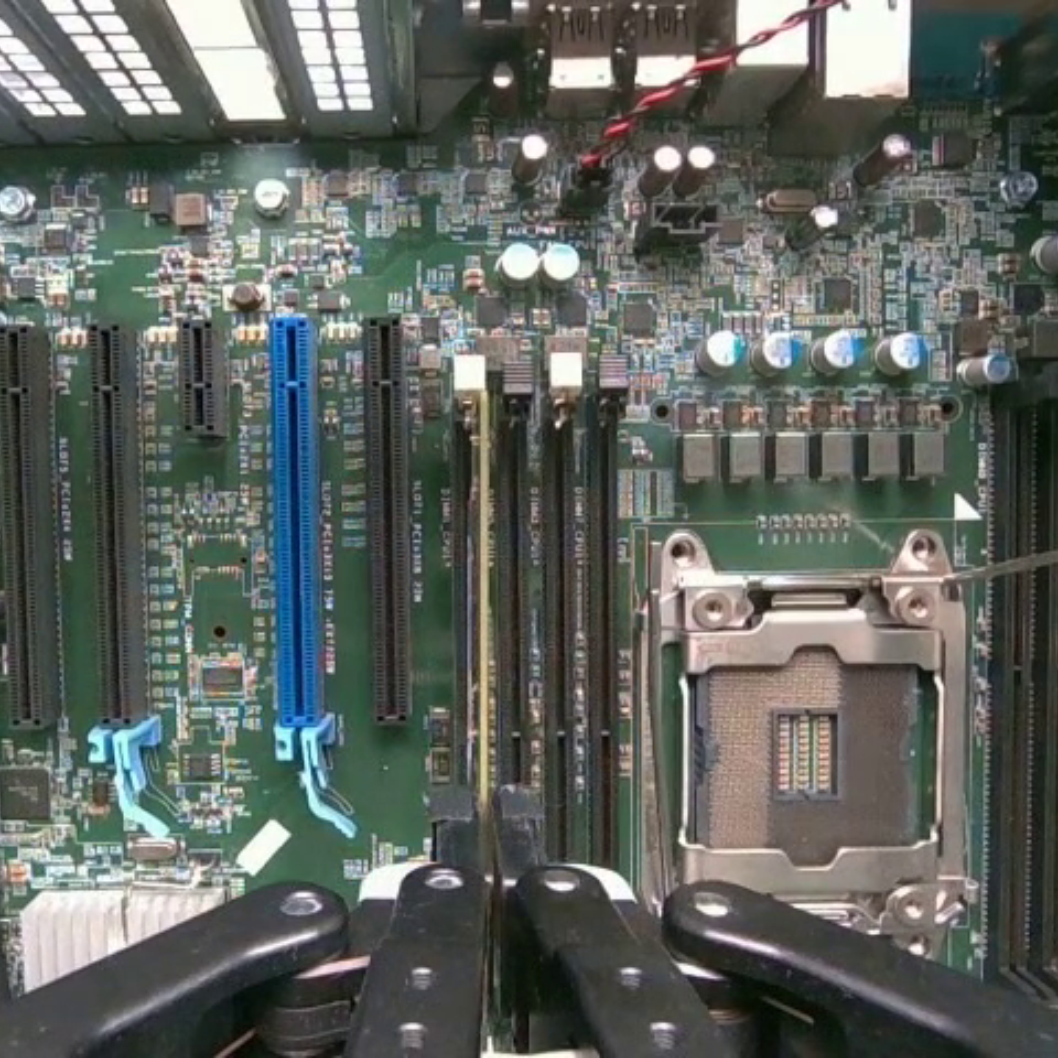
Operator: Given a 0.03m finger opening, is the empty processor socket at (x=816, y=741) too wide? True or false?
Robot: True.
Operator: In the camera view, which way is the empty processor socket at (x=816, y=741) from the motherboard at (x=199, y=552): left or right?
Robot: Right.
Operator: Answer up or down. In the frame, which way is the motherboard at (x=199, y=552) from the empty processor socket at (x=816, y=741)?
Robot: Up.
